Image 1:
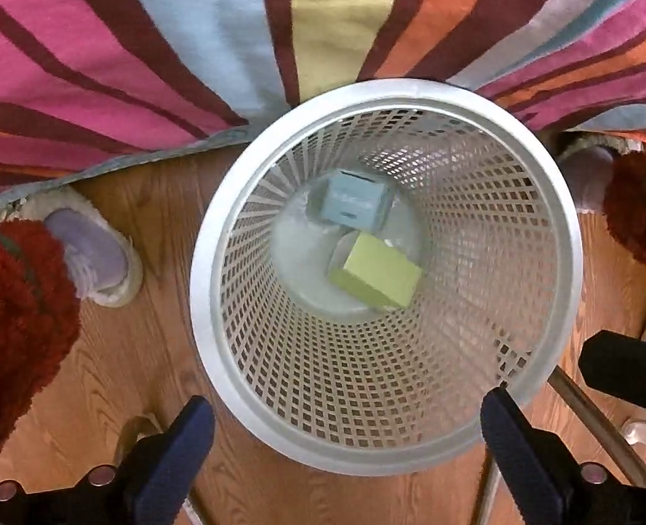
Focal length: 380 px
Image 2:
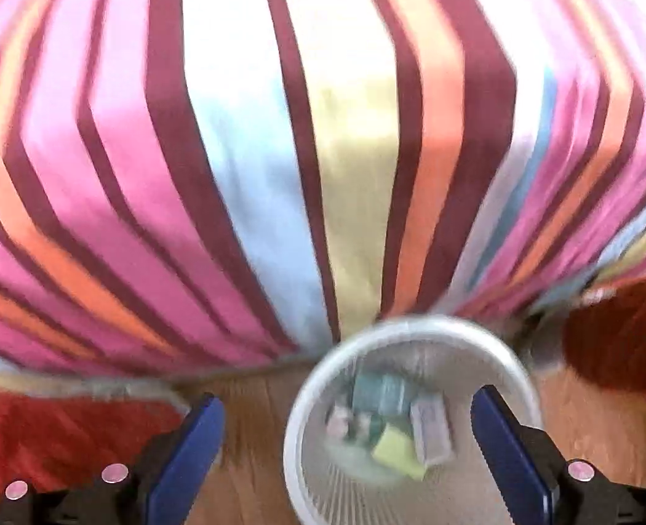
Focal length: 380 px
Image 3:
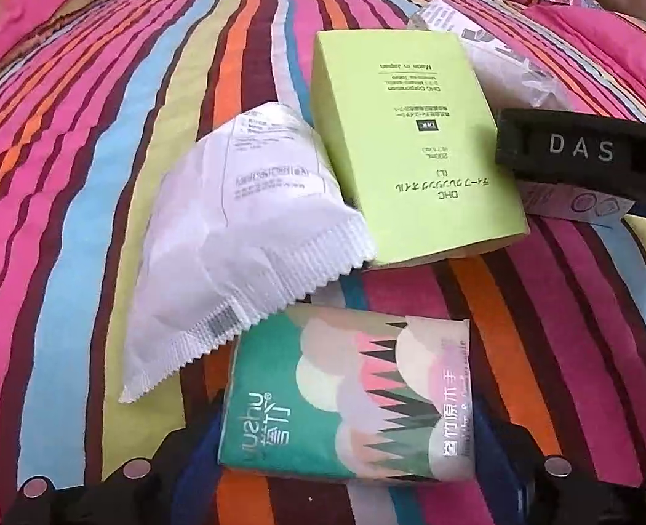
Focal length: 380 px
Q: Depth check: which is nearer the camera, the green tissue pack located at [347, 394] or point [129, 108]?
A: Weighing the green tissue pack located at [347, 394] against point [129, 108] for camera distance, the nearer is the green tissue pack located at [347, 394].
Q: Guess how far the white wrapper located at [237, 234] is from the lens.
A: From the lens, the white wrapper located at [237, 234] is about 9.3 cm away.
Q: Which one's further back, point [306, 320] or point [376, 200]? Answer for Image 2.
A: Of point [306, 320] and point [376, 200], the more distant from the viewpoint is point [306, 320].
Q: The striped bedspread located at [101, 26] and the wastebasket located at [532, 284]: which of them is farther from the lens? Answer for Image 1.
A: Of the striped bedspread located at [101, 26] and the wastebasket located at [532, 284], the camera is farther from the wastebasket.
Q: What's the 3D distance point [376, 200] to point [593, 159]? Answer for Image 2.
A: Point [376, 200] and point [593, 159] sit about 11.2 cm from each other.
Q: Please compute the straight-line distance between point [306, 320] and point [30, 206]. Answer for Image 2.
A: distance from point [306, 320] to point [30, 206] is roughly 18.4 cm
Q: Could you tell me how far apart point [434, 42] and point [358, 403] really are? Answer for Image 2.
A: Point [434, 42] and point [358, 403] are 42.7 cm apart.
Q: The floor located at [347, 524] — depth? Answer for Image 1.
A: Relative to the camera, the floor located at [347, 524] sits at a depth of 52.3 cm.
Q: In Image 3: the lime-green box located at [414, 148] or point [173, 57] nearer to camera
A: In the depth comparison of the lime-green box located at [414, 148] and point [173, 57], the closer one is the lime-green box located at [414, 148].
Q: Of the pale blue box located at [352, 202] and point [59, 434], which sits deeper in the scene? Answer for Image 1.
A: Between the pale blue box located at [352, 202] and point [59, 434], the one lying at greater depth is point [59, 434].
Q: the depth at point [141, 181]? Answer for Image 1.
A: The distance from the camera to point [141, 181] is 38.3 cm.
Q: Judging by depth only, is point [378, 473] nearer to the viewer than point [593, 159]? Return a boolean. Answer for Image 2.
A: false
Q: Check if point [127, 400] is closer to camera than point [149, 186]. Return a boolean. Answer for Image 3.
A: true
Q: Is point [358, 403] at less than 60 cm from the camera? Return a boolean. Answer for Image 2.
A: true
